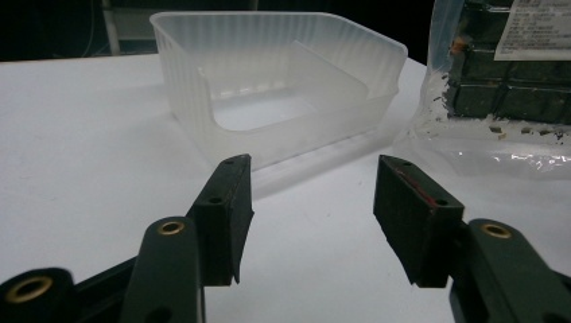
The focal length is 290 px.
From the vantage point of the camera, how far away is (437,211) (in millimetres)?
68

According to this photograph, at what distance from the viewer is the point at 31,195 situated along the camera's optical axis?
0.669ft

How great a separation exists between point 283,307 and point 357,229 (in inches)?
3.42

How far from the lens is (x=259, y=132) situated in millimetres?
225

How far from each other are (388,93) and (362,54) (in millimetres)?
76

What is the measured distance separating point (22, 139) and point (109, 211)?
0.119 metres

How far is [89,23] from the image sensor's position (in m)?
1.553

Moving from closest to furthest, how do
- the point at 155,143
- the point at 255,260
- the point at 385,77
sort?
the point at 255,260 < the point at 155,143 < the point at 385,77

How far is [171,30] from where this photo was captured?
0.881ft

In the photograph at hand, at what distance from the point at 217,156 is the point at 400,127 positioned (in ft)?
0.791

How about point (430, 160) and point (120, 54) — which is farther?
point (120, 54)

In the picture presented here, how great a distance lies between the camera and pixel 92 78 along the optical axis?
1.089ft

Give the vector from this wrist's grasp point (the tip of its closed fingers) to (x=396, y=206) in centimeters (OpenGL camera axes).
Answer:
(2.3, -0.6, 2.8)

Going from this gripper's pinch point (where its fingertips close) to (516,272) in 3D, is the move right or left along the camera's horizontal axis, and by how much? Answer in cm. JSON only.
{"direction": "right", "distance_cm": 3.2}

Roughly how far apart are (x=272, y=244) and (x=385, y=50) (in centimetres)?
25.4

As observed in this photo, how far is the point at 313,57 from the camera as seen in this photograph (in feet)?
1.104

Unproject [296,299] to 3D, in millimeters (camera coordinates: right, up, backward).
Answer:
(7, -85, -180)

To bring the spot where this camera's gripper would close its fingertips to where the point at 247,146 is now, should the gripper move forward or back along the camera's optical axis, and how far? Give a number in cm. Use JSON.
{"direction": "forward", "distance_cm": 11.5}

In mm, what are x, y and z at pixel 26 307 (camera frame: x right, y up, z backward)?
(-44, -25, -49)

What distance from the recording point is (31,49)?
1314 mm

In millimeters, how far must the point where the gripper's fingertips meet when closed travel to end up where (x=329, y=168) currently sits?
171

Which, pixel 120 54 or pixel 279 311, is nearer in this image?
pixel 279 311

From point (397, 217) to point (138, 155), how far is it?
232 mm

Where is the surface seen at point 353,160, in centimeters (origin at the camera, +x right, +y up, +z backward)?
(6.8, 0.1, -29.6)

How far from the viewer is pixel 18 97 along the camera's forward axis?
28.5 centimetres

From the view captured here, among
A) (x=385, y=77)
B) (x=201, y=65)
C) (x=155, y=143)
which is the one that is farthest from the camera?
(x=385, y=77)
